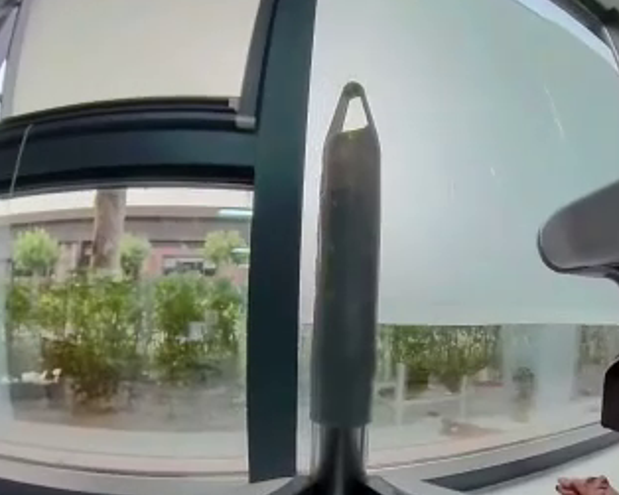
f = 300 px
(1) How much distance separates the camera from the spot at column 257, row 188 in cm? Leave out the unit.
Solution: 45.7
(2) How much distance separates the camera from the spot at column 547, row 144 in cm? Leave out the unit.
Solution: 73.0
(3) How much distance separates the camera from the spot at column 152, row 107 in cm? Leave out the unit.
Solution: 48.8
(4) How much distance separates the camera from the spot at column 219, row 267 in cm? Leave out the unit.
Solution: 53.1
(5) How much distance separates the camera from the spot at column 290, row 438 in cm? Leave out the unit.
Solution: 37.3
(6) How much distance separates the camera from the spot at column 454, row 371 in cm? Leave out the unit.
Solution: 55.3
